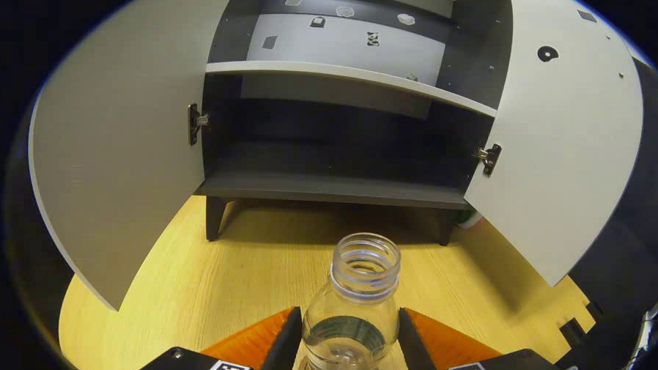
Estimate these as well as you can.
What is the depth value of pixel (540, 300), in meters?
0.253 meters

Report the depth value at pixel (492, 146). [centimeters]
29.3 centimeters

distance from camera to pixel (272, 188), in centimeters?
31.3 centimeters

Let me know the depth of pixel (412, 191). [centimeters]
35.0 centimeters

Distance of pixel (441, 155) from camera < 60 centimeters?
yes

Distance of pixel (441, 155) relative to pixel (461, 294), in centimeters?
32.1 centimeters

